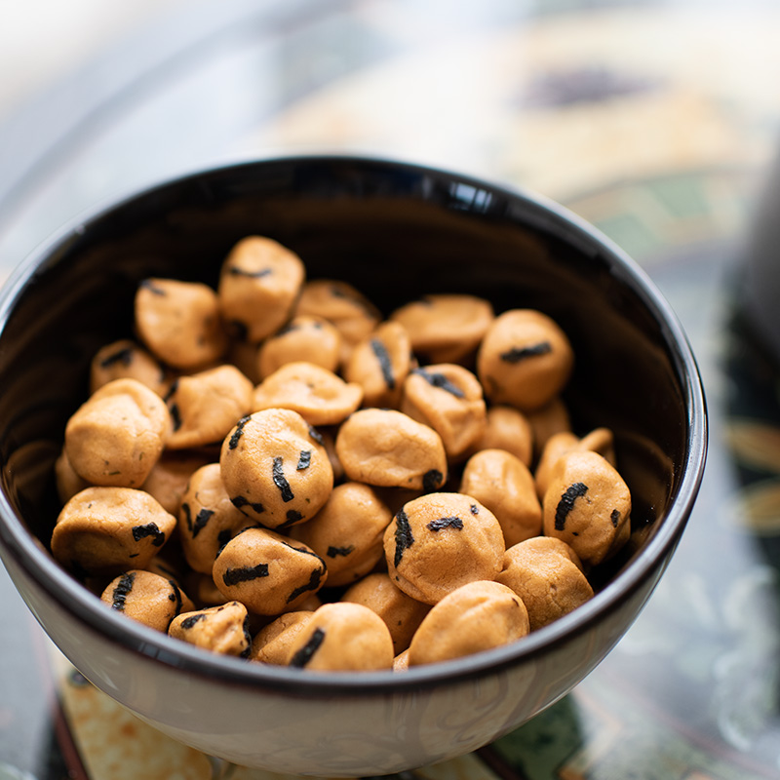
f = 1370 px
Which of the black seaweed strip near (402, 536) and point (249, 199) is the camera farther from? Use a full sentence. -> Comparing how far the black seaweed strip near (402, 536) and point (249, 199) are from the camera, the farther is point (249, 199).
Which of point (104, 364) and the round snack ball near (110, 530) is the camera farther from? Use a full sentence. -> Comparing how far point (104, 364) and the round snack ball near (110, 530) are from the camera, the farther is point (104, 364).
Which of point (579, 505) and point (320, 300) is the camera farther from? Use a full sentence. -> Comparing how far point (579, 505) and point (320, 300) are from the camera, the farther is point (320, 300).
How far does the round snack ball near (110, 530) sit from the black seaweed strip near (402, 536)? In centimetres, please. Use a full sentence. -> The round snack ball near (110, 530) lies at a distance from the black seaweed strip near (402, 536) of about 4.3 centimeters.
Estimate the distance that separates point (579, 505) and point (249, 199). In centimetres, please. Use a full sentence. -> Between point (579, 505) and point (249, 199), the distance is 8.5 centimeters.
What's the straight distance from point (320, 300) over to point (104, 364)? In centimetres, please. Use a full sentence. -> The estimated distance from point (104, 364) to point (320, 300) is 4.1 centimeters.
